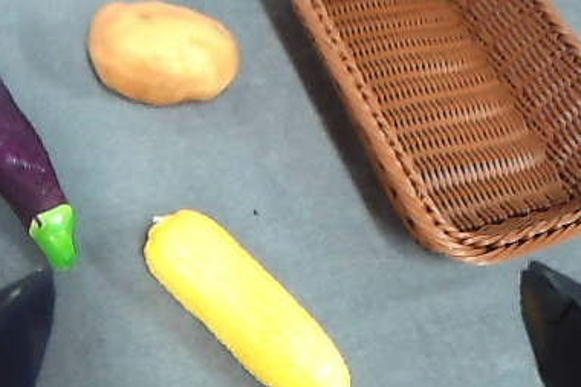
How far are the brown potato seen at 161,54 and the basket seen at 508,150 from each other? -> roughly 25.2 cm
Along the viewing direction, how far away is the bumpy yellow corn? -> roughly 35.0 cm
The brown potato less wide than 3 cm? (Y/N) -> N
How long is the brown potato please? -> roughly 9.0 cm
